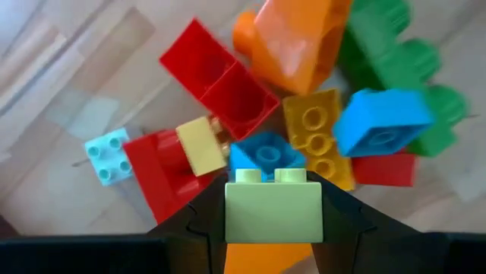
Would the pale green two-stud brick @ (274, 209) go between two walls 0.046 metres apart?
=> yes
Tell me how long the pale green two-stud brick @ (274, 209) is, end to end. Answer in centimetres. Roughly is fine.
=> 3 centimetres
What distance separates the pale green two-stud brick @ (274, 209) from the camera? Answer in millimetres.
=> 79 millimetres
